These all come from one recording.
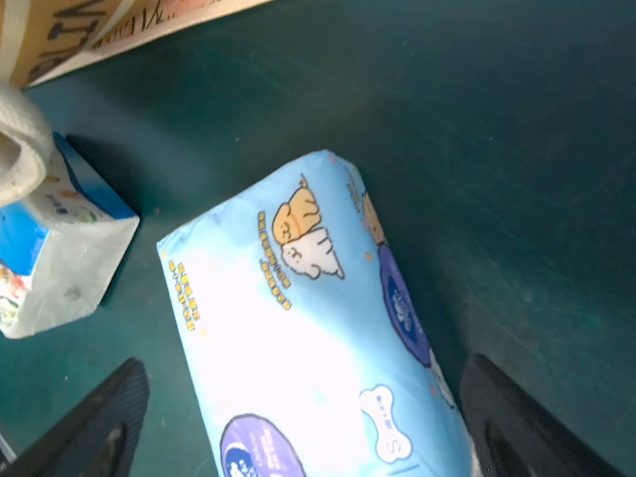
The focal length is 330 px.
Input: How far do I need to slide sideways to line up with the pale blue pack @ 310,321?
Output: For the pale blue pack @ 310,321: 0.5 centimeters to the right.
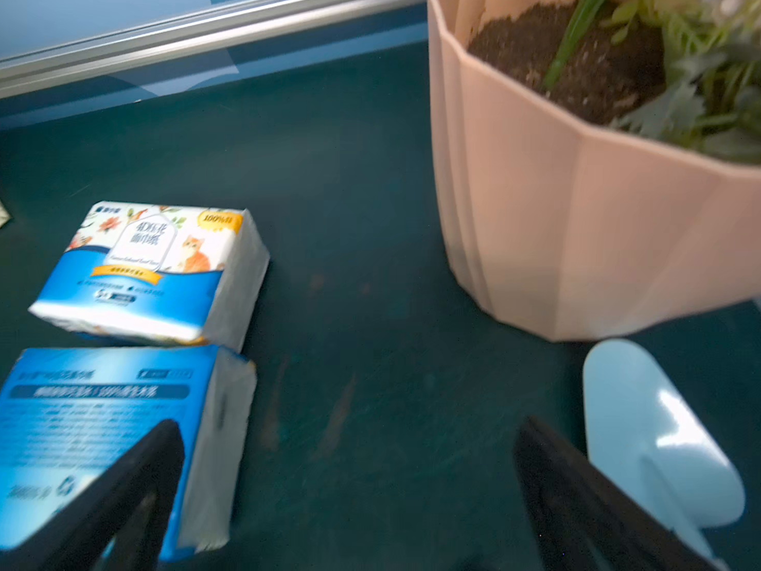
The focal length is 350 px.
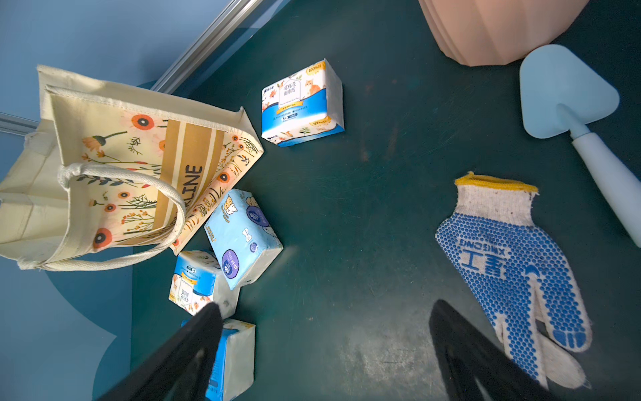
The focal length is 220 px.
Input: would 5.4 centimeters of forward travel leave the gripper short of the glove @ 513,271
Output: Yes
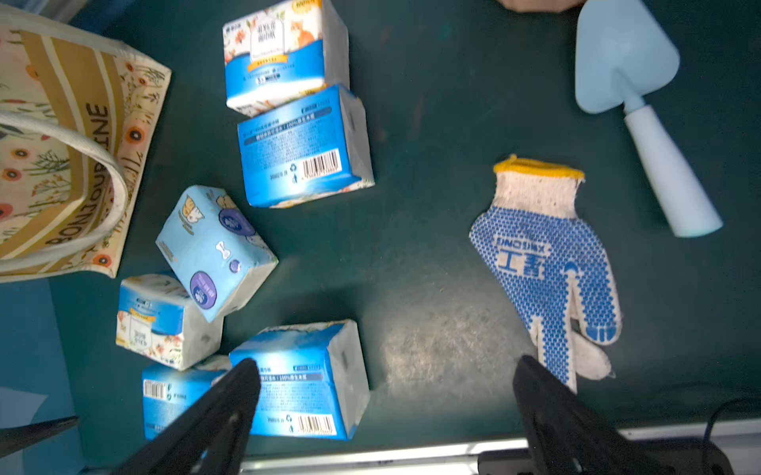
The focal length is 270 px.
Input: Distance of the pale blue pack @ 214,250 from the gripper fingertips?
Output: 31.3 centimeters away.
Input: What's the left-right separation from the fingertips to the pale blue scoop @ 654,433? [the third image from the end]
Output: Estimate: 18.5 centimeters to the right.
